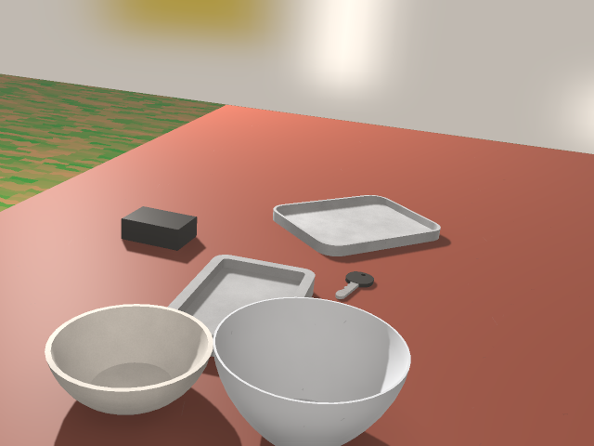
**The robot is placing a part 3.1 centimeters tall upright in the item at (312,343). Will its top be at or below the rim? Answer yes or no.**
yes

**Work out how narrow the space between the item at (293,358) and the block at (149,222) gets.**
20.4 centimeters

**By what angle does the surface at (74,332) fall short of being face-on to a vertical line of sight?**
71°

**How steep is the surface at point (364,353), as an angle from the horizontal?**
64°

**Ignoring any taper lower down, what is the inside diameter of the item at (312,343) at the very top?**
10.1 centimeters

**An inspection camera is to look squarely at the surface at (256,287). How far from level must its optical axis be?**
90°

